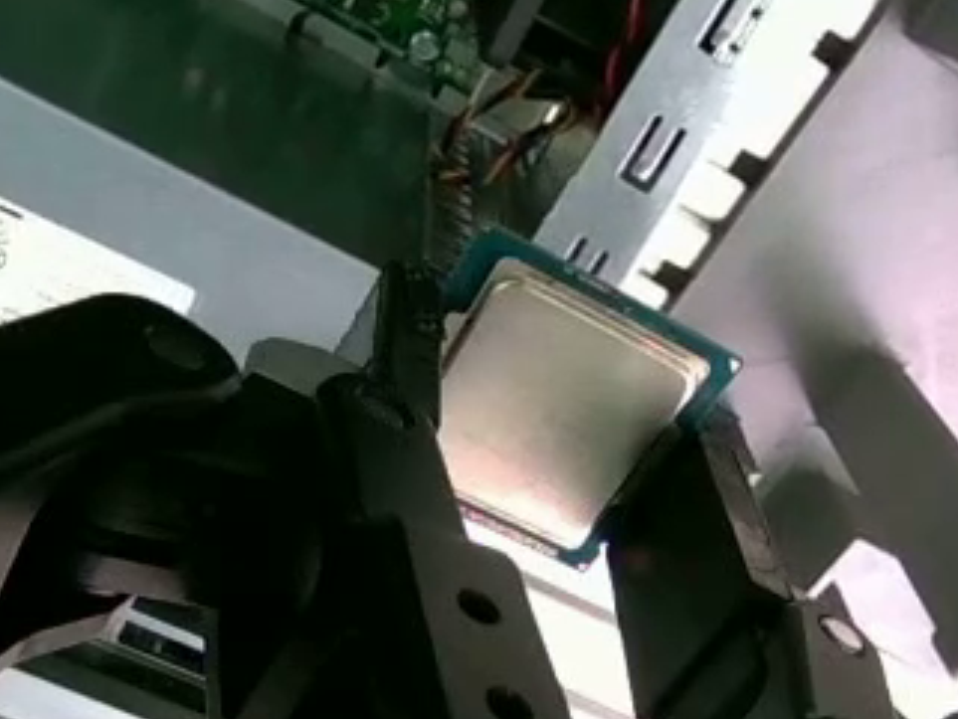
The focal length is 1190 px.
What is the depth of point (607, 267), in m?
0.19
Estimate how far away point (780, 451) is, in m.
0.40
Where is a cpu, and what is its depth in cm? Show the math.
Location: (556, 407)
Endpoints: (486, 518), (610, 294)
Apparent size = √((610 − 486)² + (518 − 294)²) = 256 px
True size ≈ 3.4 cm
Distance = focal length × true size / apparent size = 1190 × 3.4 / 256 = 15.8 cm
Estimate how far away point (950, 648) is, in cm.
27.3
